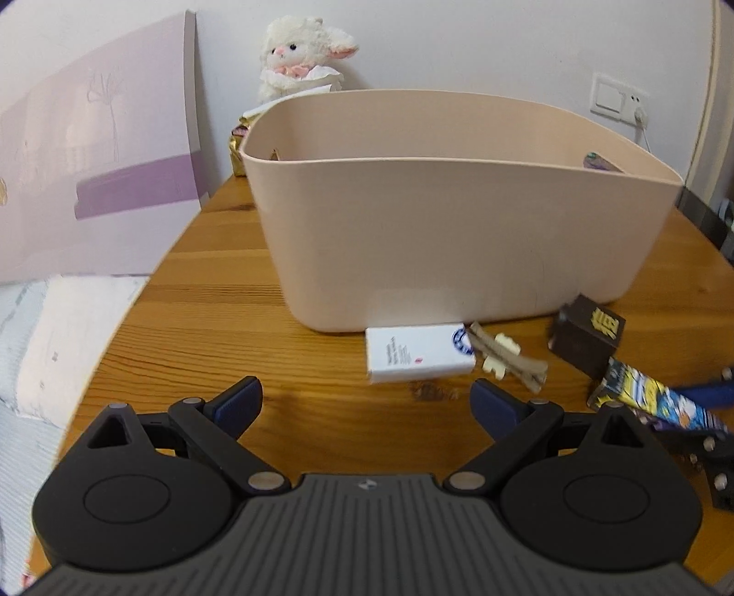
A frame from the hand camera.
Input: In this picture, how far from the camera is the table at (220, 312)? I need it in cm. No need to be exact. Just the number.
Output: 23
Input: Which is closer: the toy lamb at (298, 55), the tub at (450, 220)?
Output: tub
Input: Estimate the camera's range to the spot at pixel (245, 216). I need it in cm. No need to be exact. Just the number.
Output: 33
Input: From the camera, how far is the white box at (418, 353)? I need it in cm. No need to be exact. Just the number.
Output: 18
